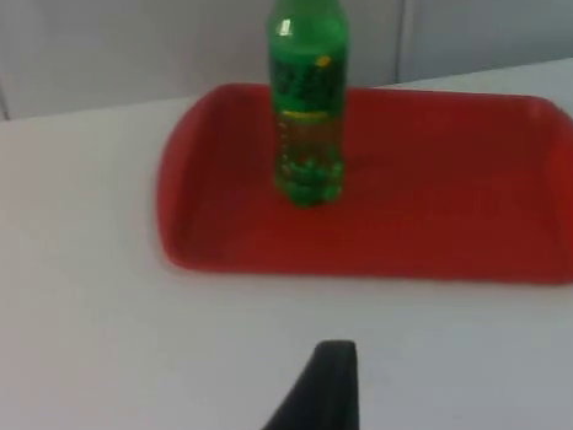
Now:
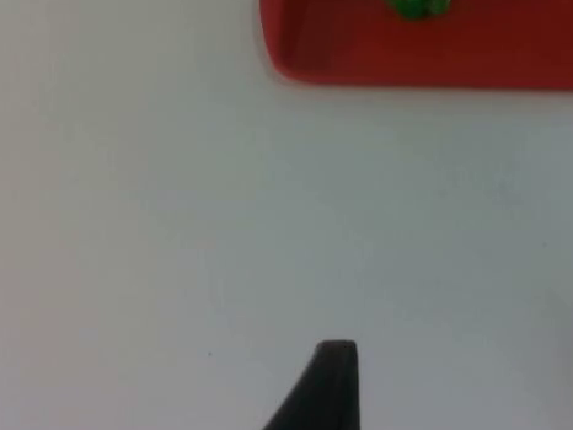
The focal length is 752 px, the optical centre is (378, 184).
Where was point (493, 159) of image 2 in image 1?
[379, 349]
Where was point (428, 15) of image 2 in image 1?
[320, 203]
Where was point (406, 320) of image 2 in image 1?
out of view
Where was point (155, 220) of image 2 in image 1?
[34, 423]
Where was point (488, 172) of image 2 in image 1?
[375, 364]
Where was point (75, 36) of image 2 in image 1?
out of view
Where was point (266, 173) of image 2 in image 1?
[153, 369]
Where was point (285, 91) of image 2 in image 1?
[178, 279]
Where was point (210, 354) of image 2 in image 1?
out of view
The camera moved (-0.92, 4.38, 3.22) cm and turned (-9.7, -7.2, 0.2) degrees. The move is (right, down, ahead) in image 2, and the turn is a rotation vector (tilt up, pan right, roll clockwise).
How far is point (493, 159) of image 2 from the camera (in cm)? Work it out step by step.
Same point in image 1: (379, 349)
Lens distortion: small
Without the rotation = (379, 349) rotated by (9.7, 7.2, -0.2) degrees = (474, 220)
Shift in y = 220 - 159 = 61 px
Pixels from centre = 220 - 184 = 36 px
Depth = (focal length * move down - pixels from centre * move ahead) / shift = (752 * 4.38 - 36 * 3.22) / 61 = (3293.76 - 115.92) / 61 = 3177.84 / 61 = 52.1 cm
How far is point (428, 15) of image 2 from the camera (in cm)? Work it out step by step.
Same point in image 1: (320, 203)
Lens distortion: small
Without the rotation = (320, 203) rotated by (9.7, 7.2, -0.2) degrees = (415, 75)
Shift in y = 75 - 15 = 60 px
Pixels from centre = 75 - 184 = -109 px
Depth = (focal length * move down - pixels from centre * move ahead) / shift = (752 * 4.38 - (-109) * 3.22) / 60 = (3293.76 - (-350.98)) / 60 = 3644.74 / 60 = 60.7 cm
